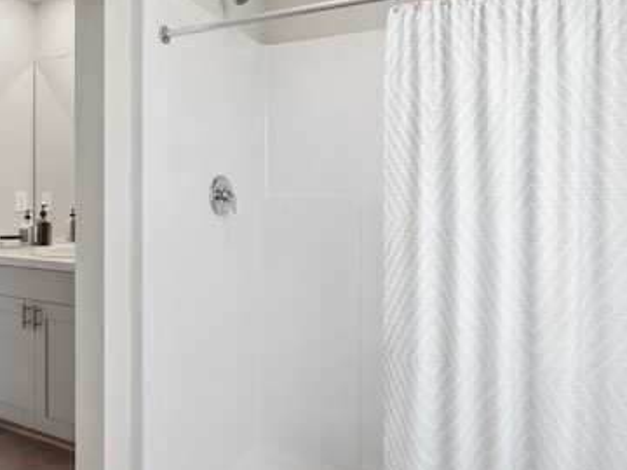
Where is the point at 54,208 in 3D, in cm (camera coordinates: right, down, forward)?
(-165, -18, 296)

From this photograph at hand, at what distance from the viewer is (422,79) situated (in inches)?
47.1

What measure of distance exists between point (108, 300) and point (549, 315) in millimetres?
1184

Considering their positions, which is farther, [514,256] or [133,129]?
[133,129]

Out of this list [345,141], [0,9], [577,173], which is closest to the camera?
[577,173]

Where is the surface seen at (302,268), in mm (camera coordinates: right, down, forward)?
(-54, 141, 2107)

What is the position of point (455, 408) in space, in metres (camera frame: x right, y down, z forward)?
(0.34, 0.41, 1.21)

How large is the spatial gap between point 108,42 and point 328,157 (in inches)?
38.8

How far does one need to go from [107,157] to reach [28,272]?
118cm

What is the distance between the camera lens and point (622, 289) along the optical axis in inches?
42.8

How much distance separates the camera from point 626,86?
3.46 feet

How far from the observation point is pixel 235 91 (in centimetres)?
193

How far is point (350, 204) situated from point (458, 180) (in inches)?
33.7

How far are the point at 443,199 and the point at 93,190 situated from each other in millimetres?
1004

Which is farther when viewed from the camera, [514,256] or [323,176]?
[323,176]

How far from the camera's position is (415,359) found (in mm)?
1232

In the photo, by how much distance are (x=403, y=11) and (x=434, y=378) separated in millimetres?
940

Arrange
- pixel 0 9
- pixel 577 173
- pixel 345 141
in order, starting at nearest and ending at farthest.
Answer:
pixel 577 173
pixel 345 141
pixel 0 9

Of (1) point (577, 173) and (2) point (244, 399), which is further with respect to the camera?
(2) point (244, 399)

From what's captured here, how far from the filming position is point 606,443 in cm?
112

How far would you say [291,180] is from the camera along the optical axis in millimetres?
2101

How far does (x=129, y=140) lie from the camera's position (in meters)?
1.45

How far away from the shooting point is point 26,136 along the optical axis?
9.64 ft
